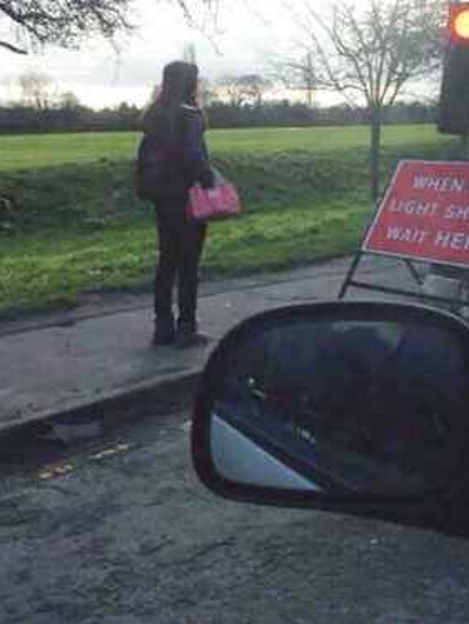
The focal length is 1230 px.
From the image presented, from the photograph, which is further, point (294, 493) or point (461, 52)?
point (461, 52)

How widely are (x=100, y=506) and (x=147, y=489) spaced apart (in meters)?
0.28

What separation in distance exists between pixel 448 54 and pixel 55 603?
6407mm

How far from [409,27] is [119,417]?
1415 centimetres

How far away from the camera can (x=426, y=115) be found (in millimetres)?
25004

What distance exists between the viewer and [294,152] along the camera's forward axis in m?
27.6

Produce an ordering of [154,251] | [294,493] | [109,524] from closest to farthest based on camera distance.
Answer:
[294,493], [109,524], [154,251]

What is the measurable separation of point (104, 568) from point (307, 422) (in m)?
2.99

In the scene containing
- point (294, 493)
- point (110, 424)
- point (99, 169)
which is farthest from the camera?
point (99, 169)

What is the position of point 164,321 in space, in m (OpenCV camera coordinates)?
(-0.46, 0.06, 8.15)

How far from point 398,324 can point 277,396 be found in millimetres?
250

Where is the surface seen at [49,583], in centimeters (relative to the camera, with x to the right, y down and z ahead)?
(-67, 98, 446)

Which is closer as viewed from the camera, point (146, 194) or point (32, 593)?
point (32, 593)

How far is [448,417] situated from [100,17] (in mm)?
11531

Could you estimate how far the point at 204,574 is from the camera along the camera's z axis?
4.50 meters

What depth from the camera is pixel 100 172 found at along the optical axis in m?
22.2

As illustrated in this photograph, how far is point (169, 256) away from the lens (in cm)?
798

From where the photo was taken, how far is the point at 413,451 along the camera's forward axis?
1611 millimetres

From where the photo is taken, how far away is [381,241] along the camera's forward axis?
8759 mm

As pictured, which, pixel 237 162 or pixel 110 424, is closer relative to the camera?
pixel 110 424

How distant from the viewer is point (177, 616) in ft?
13.5

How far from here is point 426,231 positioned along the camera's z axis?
844cm

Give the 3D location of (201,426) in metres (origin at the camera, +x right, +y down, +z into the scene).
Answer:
(-0.05, 0.18, 1.89)
